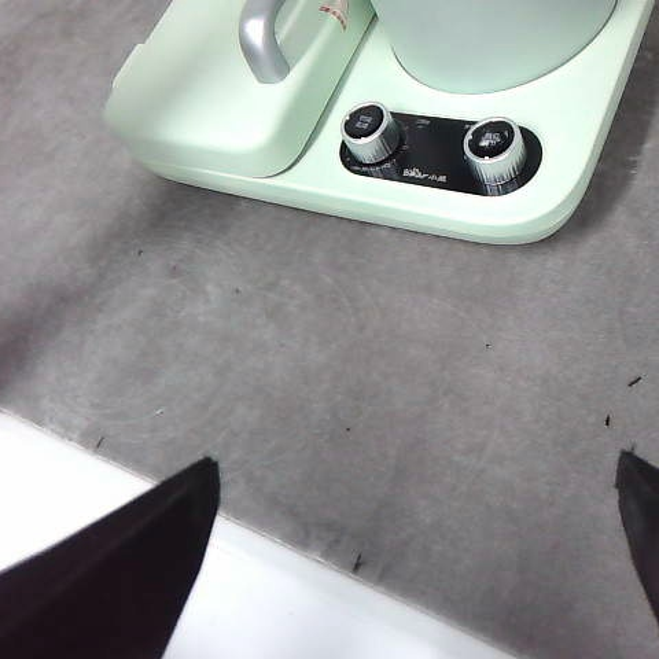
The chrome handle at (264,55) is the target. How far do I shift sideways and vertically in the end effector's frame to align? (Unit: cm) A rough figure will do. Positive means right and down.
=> [-10, -9]
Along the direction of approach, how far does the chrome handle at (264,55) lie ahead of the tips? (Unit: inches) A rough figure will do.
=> 12
